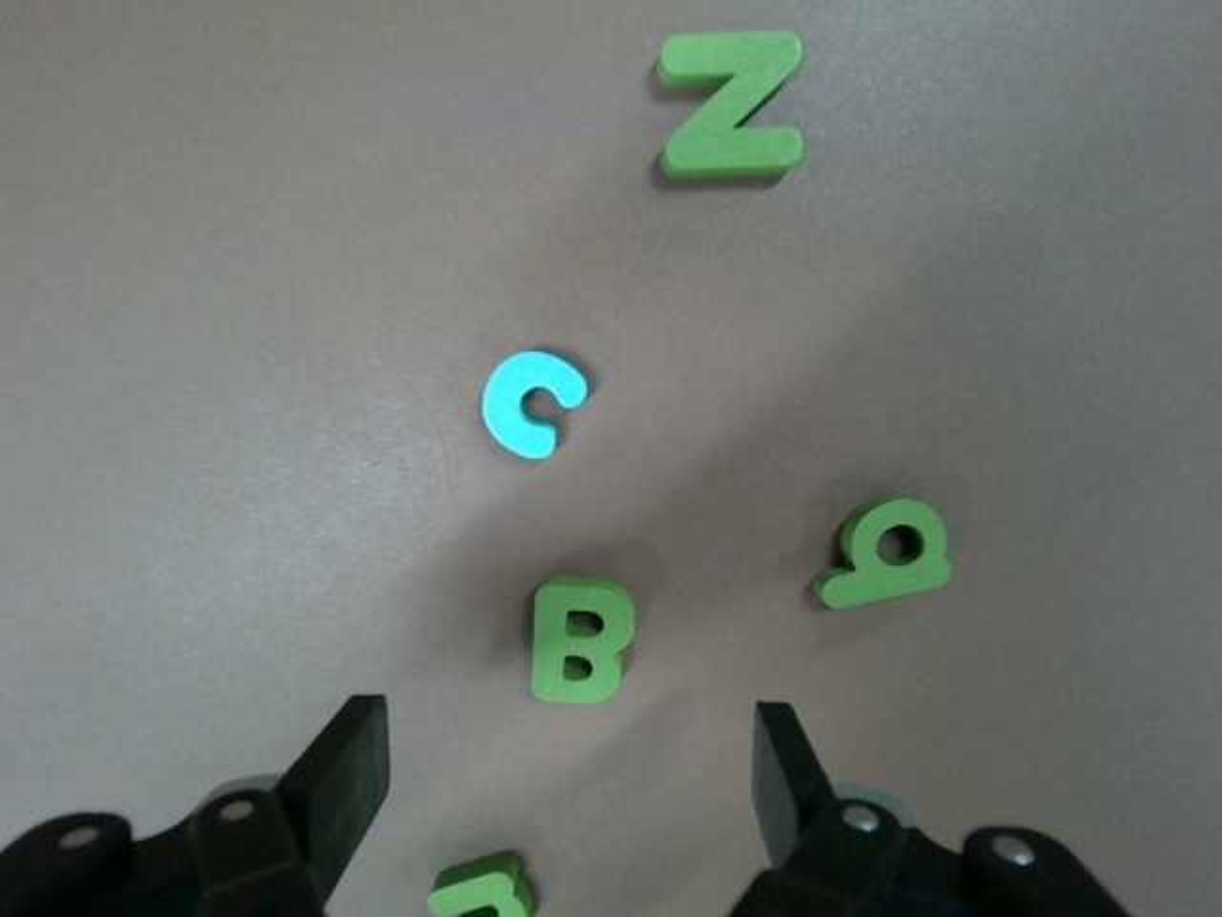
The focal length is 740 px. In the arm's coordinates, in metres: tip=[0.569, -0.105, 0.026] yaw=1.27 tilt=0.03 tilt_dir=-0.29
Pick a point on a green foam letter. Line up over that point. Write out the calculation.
Green foam letter: pixel (579, 658)
Going straight down, the gripper lands at: (576, 699)
Gap right in the picture ≈ 0.000 m
Gap up in the picture ≈ 0.009 m
Picture right, in the arm's axes = (cos(yaw), sin(yaw)) = (cos(1.27), sin(1.27)) = (0.296, 0.955)
Picture up, in the arm's axes = (-sin(yaw), cos(yaw)) = (-0.955, 0.296)
Move = gap right × picture right + gap up × picture up = 0.000 × (0.296, 0.955) + 0.009 × (-0.955, 0.296) = (-0.009, 0.003) m
Goal = tip + move = (0.569, -0.105) + (-0.009, 0.003) = (0.560, -0.102) m
Length of the move = √((-0.009)² + 0.003²) = 0.009 m
Already lined up (within 0.02 m)? 0.009 < 0.02, so yes
